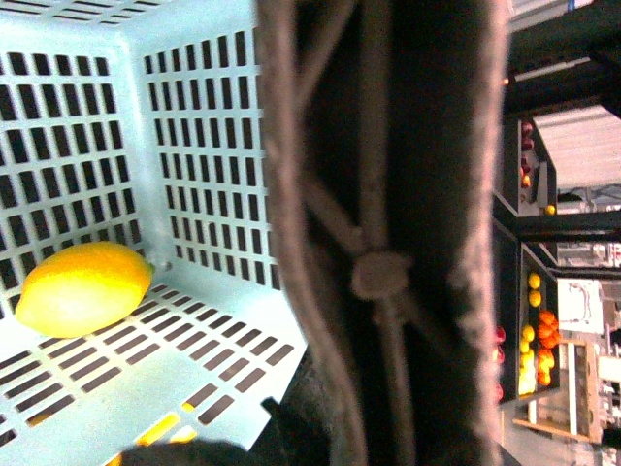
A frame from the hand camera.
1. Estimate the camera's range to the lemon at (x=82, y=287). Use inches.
10
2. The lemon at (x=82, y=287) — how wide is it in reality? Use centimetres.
6
